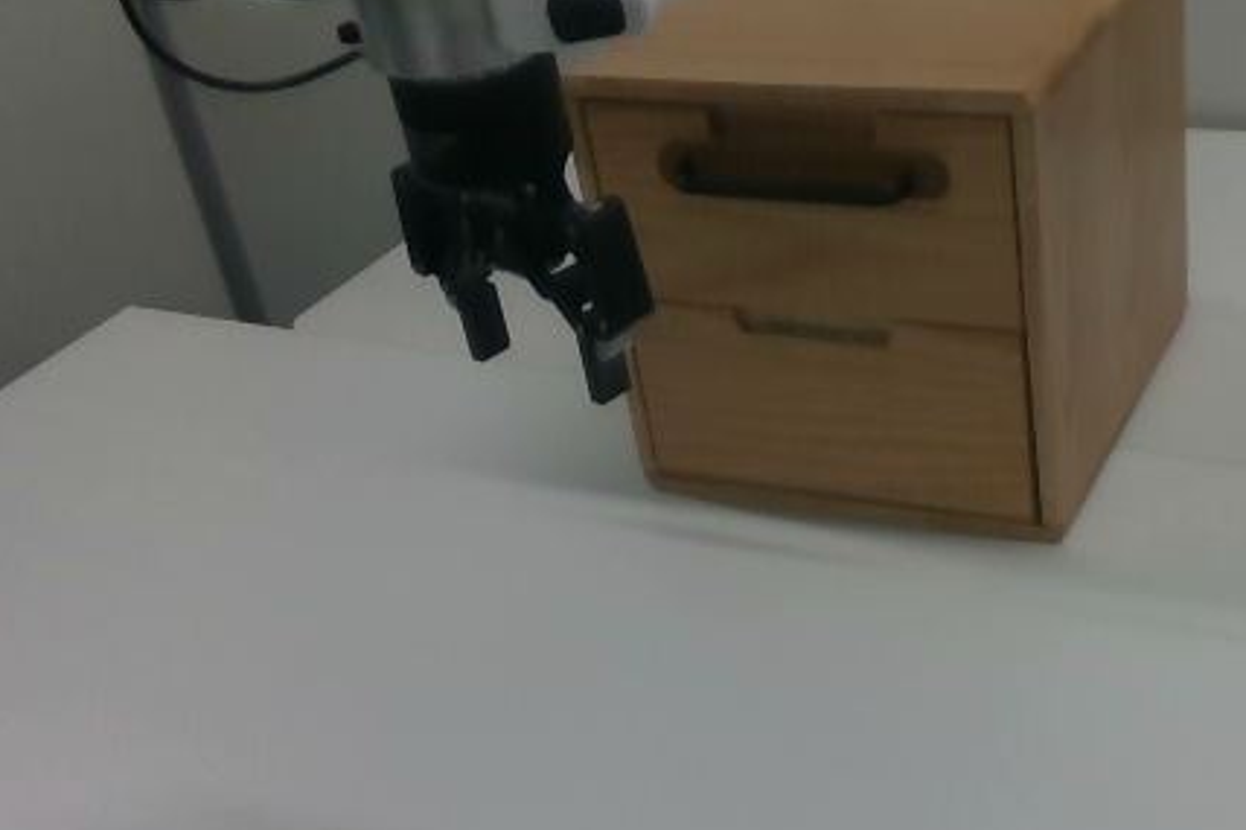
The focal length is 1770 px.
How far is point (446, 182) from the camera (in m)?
0.79
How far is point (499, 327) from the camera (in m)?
0.91
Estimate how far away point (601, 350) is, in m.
0.83
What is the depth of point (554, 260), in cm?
82.8
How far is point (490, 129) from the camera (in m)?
0.78
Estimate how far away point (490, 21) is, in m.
0.75
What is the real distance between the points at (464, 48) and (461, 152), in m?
0.05
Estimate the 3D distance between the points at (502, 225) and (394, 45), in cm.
9.7
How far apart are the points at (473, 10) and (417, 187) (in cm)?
14.0
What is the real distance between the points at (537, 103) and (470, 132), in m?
0.03
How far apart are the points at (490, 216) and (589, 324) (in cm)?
7.1
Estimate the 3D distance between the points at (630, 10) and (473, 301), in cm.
19.6
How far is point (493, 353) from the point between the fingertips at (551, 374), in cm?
4.4
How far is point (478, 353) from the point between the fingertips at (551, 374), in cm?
4.5
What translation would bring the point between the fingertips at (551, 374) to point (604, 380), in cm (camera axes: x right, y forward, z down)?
3.1, -4.1, 0.6
